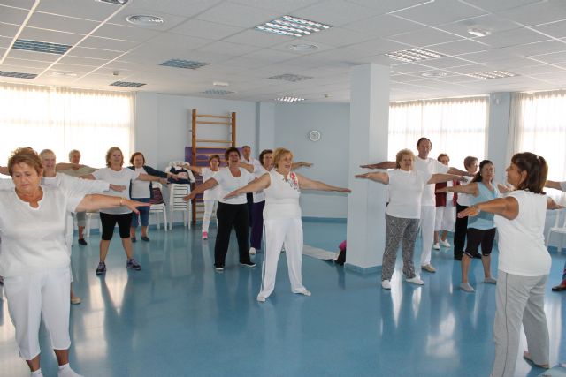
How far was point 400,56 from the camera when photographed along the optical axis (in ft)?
18.2

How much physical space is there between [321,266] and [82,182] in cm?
368

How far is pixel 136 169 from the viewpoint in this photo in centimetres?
656

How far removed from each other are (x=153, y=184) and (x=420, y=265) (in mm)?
5493

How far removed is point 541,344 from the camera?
3.25m

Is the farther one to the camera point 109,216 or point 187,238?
point 187,238

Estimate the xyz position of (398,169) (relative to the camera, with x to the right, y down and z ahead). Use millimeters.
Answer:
(1313, -221, 5105)

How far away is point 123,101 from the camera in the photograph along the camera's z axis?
934 cm

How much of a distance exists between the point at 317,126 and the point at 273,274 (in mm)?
6842

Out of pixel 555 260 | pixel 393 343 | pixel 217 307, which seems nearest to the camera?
pixel 393 343

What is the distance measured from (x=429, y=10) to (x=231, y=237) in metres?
5.58

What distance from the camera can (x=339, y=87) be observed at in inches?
327

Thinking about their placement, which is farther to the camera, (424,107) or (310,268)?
(424,107)

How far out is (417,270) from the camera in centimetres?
613

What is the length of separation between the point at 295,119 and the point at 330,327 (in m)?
7.68

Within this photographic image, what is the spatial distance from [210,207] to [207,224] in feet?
1.11

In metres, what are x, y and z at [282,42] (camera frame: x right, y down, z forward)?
(0.00, -1.63, 5.01)

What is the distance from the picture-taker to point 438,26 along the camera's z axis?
424 cm

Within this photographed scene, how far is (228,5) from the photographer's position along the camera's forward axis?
12.3ft

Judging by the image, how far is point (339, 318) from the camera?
4.28 metres

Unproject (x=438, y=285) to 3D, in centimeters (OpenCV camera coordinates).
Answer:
(188, 118, 544)

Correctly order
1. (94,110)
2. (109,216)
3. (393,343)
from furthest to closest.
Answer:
(94,110) → (109,216) → (393,343)
